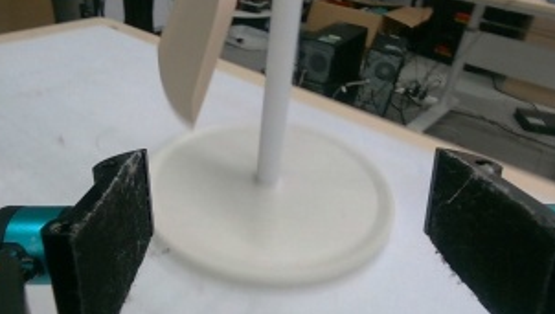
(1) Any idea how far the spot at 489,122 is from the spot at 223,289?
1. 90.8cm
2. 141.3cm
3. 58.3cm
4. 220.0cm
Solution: 4.
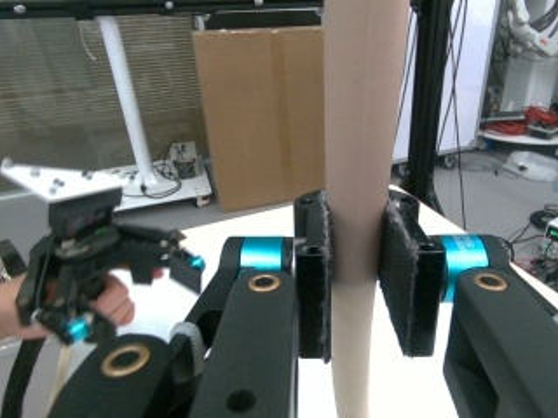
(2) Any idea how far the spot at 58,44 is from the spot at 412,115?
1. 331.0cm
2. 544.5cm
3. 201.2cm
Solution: 3.
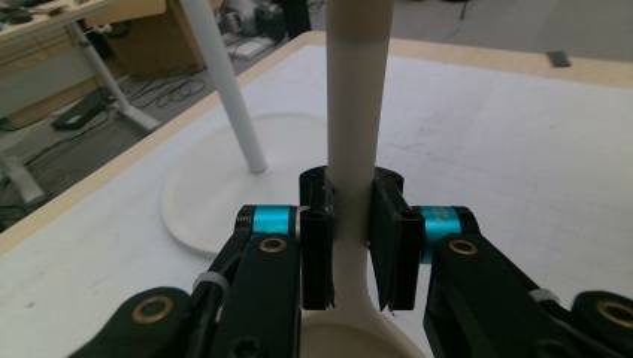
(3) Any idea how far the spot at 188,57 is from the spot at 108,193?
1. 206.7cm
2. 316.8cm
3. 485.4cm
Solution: 1.
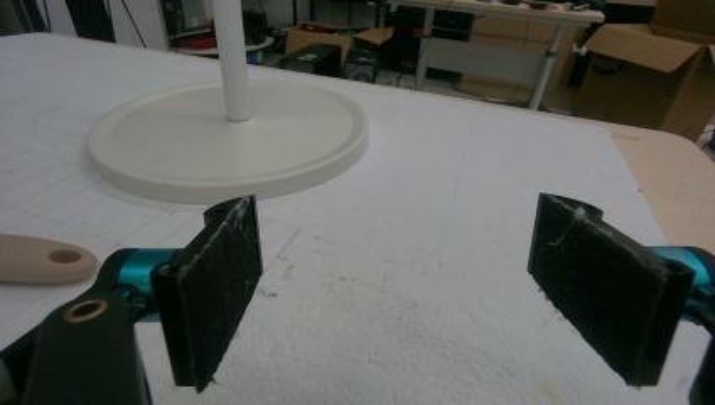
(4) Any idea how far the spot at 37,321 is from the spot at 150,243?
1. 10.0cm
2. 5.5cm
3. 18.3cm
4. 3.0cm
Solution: 2.
